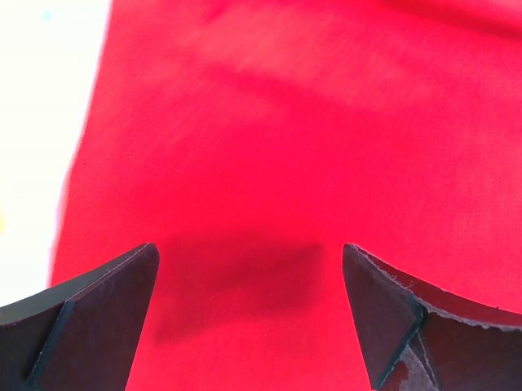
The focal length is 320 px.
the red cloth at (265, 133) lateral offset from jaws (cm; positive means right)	0.8
